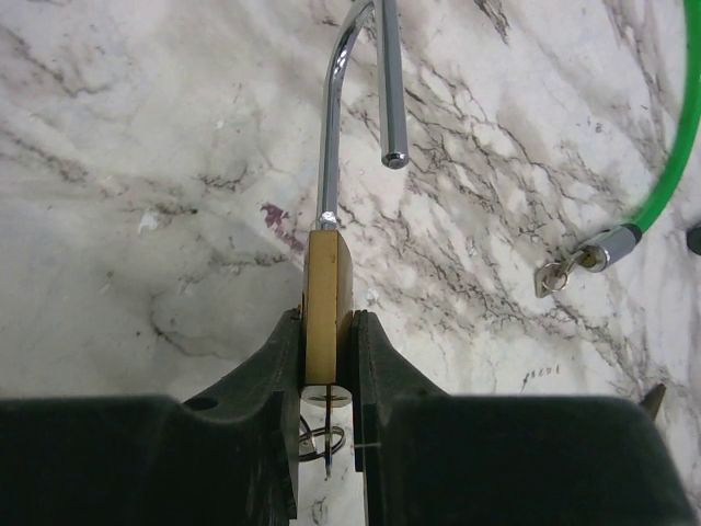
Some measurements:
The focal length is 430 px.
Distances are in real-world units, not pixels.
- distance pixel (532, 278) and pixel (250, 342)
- 0.181 meters
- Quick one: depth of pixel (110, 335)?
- 0.147 meters
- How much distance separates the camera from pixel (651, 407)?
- 0.350 meters
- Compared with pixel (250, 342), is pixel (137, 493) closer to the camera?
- yep
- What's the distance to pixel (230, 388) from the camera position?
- 0.084 meters
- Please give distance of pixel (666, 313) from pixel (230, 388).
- 0.411 meters
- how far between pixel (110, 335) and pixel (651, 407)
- 0.398 meters
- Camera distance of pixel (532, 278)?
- 0.267 meters
